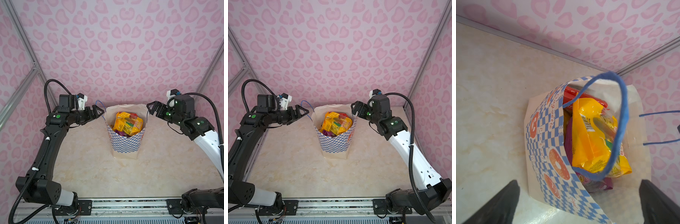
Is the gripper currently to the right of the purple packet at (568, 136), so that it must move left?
Yes.
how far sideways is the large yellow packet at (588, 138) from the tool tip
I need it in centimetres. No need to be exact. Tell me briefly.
Around 2 centimetres to the right.
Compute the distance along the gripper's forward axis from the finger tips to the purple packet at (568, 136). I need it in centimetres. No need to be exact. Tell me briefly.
15 centimetres or so.
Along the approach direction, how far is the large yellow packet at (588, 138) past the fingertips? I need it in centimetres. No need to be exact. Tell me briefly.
Close to 12 centimetres.
